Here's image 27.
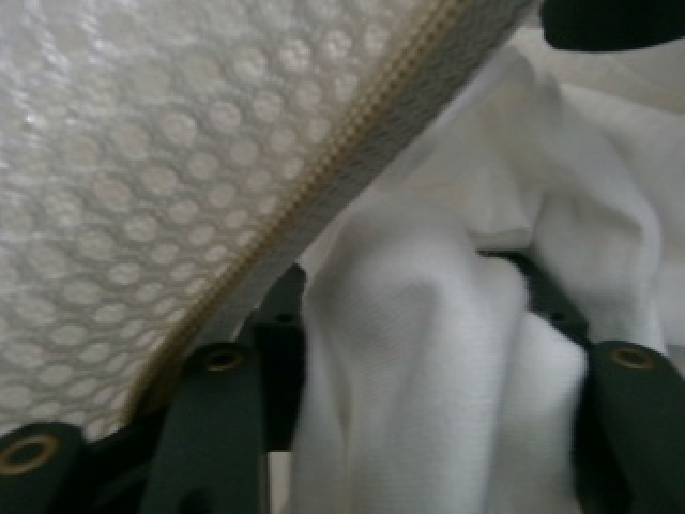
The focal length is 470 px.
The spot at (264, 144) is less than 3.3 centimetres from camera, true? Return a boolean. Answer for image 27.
False
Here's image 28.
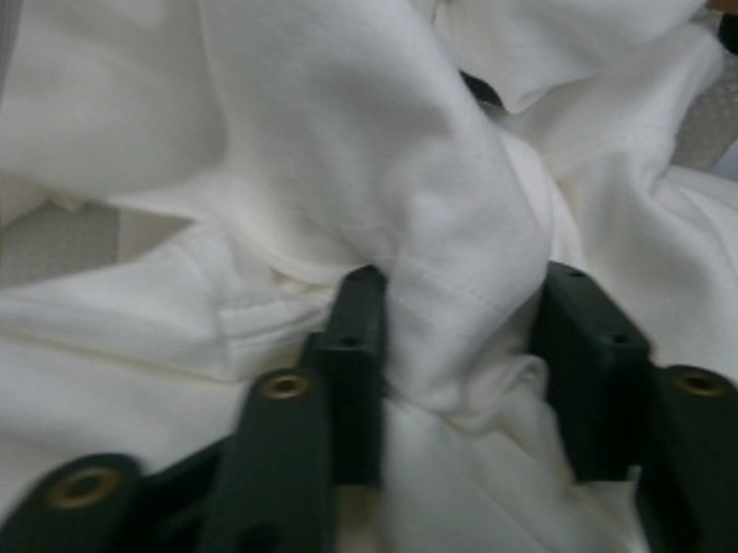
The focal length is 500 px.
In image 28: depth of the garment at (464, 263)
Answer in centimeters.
I'd say 8.5 centimetres.
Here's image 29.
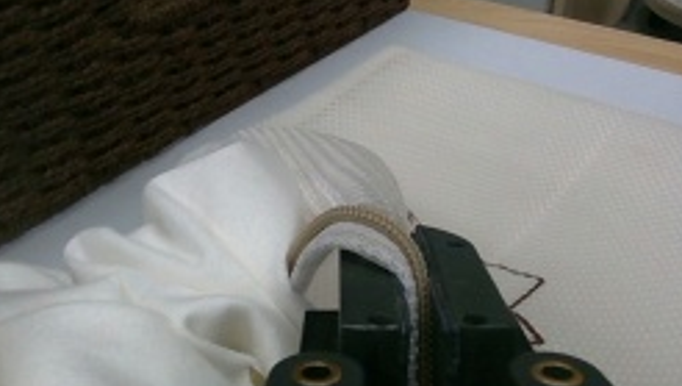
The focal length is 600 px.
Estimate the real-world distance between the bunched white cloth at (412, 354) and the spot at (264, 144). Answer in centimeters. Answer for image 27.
About 3.7 centimetres, straight-line.
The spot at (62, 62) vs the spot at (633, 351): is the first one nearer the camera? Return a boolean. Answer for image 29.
False
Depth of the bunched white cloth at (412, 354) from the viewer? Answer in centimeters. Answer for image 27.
The camera is 7.0 centimetres from the bunched white cloth at (412, 354).
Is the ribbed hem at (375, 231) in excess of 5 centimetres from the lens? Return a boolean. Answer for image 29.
True
